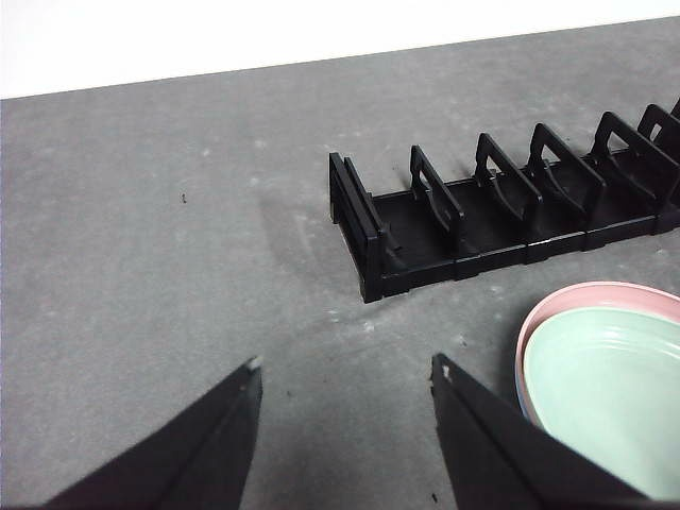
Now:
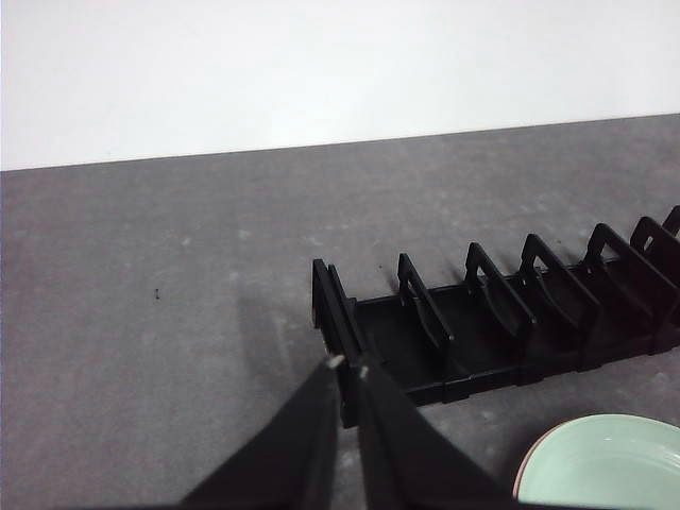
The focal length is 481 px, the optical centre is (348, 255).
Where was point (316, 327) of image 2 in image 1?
[334, 222]
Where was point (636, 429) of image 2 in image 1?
[635, 292]
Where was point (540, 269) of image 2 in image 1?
[548, 161]
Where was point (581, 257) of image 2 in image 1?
[589, 150]
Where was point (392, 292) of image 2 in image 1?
[405, 189]
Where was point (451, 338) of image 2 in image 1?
[461, 215]
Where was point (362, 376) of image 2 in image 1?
on the gripper
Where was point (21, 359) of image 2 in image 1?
[67, 256]
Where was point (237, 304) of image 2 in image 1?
[259, 205]
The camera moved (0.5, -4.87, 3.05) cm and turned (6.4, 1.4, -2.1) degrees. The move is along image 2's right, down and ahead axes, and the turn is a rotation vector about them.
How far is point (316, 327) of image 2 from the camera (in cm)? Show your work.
In image 1: (334, 222)
Lens distortion: small
Without the rotation = (334, 222) rotated by (-6.4, -1.4, 2.1) degrees = (322, 275)
Shift in y = 275 - 327 = -52 px
Pixels from centre = 275 - 255 = 20 px
Depth = (focal length * move down - pixels from centre * move ahead) / shift = (481 * (-4.87) - 20 * 3.05) / (-52) = (-2342.47 - 61) / (-52) = -2403.47 / (-52) = 46.2 cm
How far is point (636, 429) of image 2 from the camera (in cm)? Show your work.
In image 1: (635, 292)
Lens distortion: small
Without the rotation = (635, 292) rotated by (-6.4, -1.4, 2.1) degrees = (621, 356)
Shift in y = 356 - 429 = -73 px
Pixels from centre = 356 - 255 = 101 px
Depth = (focal length * move down - pixels from centre * move ahead) / shift = (481 * (-4.87) - 101 * 3.05) / (-73) = (-2342.47 - 308.05) / (-73) = -2650.52 / (-73) = 36.3 cm
